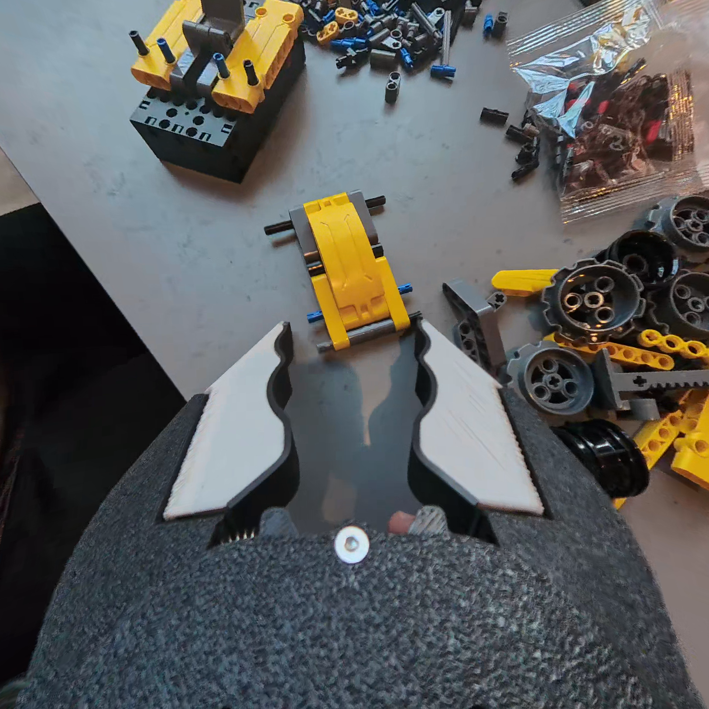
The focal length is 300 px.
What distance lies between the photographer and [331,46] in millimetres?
201

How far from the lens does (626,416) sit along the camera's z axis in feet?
0.40

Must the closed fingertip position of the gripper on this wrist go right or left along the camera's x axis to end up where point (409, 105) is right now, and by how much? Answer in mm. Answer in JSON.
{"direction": "right", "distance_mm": 36}

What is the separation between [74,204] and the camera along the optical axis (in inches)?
6.93

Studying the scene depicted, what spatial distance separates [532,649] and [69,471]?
283mm

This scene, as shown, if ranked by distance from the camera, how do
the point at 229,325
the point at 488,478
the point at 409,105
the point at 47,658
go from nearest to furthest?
the point at 47,658, the point at 488,478, the point at 229,325, the point at 409,105

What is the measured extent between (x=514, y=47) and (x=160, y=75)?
0.20 m

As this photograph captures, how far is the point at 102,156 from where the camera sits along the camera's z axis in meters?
0.18

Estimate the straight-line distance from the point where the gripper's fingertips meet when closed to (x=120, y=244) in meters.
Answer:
0.14

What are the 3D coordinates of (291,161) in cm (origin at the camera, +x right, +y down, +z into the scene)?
(-3.9, -11.8, 18.2)

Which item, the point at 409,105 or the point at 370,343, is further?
the point at 409,105

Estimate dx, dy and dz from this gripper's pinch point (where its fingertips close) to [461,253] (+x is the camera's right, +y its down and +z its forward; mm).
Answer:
(60, -42, 12)

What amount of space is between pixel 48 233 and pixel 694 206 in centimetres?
51.7

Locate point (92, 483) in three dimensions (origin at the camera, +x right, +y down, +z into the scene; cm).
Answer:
(-18.4, 9.1, 20.9)

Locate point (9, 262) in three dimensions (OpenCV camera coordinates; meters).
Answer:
(-0.334, -0.089, 0.288)

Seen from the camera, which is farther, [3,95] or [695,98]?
[3,95]

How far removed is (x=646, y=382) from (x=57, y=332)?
0.41 metres

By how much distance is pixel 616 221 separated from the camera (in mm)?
167

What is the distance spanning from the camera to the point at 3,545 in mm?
184

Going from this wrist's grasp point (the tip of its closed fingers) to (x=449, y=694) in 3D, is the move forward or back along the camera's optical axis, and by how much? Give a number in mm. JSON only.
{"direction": "back", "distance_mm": 116}

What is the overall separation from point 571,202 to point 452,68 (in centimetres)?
11.7

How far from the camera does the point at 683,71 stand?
0.16 meters

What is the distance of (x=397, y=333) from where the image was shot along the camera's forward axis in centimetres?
15.4

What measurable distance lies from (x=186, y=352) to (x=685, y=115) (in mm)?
298

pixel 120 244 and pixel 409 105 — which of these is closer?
pixel 120 244

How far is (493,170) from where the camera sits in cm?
17.7

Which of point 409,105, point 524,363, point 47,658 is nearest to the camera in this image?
point 47,658
